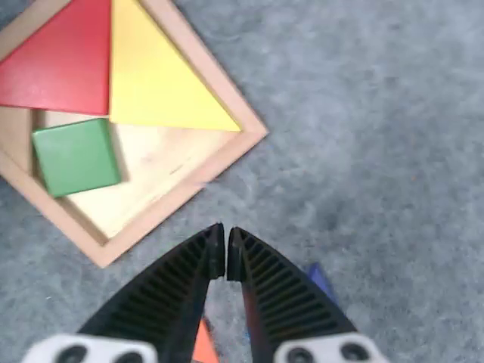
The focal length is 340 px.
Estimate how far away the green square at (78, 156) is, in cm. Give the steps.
Real size ~ 3.7 cm
Opposite edges: (40, 165), (112, 149)
Size in the image = sqrt((112 - 40)**2 + (165 - 149)**2) = 74 px
Distance = focal length * real size / size in the image = 340 * 3.7 / 74 = 17.0 cm
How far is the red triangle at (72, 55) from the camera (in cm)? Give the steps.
Real size ~ 4.7 cm
Opposite edges: (9, 54), (109, 57)
Size in the image = sqrt((109 - 9)**2 + (57 - 54)**2) = 100 px
Distance = focal length * real size / size in the image = 340 * 4.7 / 100 = 16.0 cm
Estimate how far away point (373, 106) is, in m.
0.21
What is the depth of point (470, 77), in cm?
21.3
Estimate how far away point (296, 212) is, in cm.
21.1
